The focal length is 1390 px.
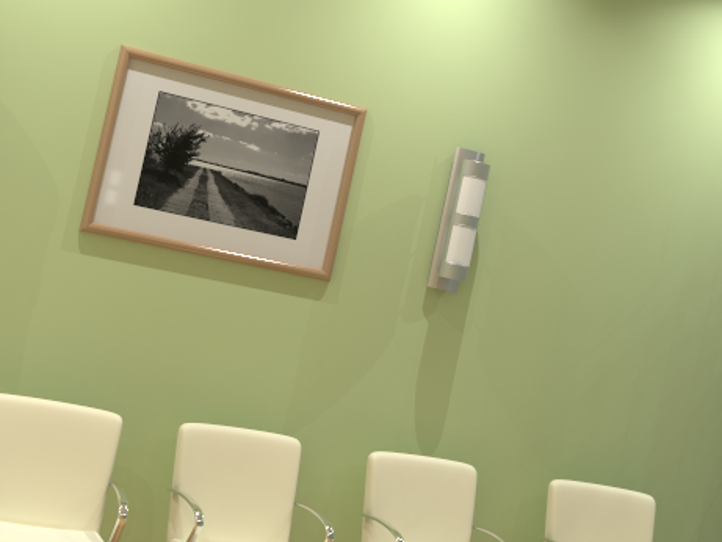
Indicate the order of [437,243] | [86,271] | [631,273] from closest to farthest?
[86,271], [437,243], [631,273]

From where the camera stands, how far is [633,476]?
6.10 meters

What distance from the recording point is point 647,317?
6.06 meters

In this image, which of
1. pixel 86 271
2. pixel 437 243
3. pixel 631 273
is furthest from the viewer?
pixel 631 273

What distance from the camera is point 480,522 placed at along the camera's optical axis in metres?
5.83

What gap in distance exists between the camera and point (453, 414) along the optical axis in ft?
18.8

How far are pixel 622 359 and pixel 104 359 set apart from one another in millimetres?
2244

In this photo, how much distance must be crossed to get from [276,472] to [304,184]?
3.61 ft

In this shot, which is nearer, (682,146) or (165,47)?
(165,47)

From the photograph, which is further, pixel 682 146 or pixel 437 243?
pixel 682 146

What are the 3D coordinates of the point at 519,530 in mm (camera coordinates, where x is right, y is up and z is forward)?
(666, -1084, 5903)

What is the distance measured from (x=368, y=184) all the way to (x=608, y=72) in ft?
3.96

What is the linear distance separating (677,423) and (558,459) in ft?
2.01

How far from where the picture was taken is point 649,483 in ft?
20.1

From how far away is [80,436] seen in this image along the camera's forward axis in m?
4.94

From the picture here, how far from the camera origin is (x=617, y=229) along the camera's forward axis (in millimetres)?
5969

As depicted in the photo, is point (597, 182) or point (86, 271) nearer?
point (86, 271)

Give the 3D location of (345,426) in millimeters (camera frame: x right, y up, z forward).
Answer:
(-60, -614, 5568)

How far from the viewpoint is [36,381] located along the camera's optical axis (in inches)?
201

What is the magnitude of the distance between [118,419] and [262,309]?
28.6 inches

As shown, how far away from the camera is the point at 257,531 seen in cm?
522

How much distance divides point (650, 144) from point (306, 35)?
1647mm

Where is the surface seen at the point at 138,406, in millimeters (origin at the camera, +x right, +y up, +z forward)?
(-825, -500, 5248)
